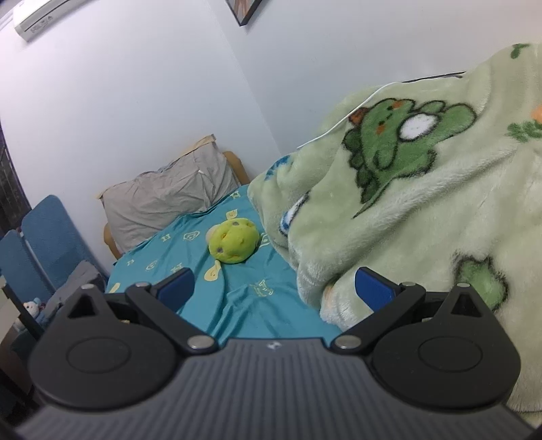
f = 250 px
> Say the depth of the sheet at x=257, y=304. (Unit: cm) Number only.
45.0
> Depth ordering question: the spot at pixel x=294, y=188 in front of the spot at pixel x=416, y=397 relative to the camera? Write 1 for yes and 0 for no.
0
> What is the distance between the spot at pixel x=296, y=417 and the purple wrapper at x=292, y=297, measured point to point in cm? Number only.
Not in frame
